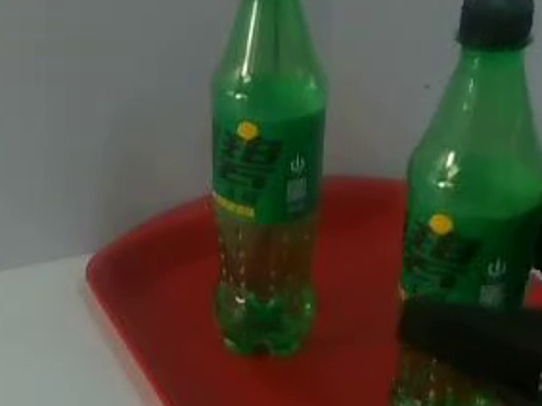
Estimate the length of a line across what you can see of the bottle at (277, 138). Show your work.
Physical size ≈ 5.6 cm
Edges: (213, 138), (322, 138)
Size in the image = 322 - 213 = 109 px
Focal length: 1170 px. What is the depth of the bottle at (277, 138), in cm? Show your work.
Distance from the camera = focal length * physical size / size in the image = 1170 * 5.6 / 109 = 60.1 cm
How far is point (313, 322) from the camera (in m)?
0.696
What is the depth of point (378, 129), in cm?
79.1
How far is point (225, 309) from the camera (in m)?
0.679
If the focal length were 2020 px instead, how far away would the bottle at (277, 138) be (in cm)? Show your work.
Distance from the camera = focal length * physical size / size in the image = 2020 * 5.6 / 109 = 103.8 cm
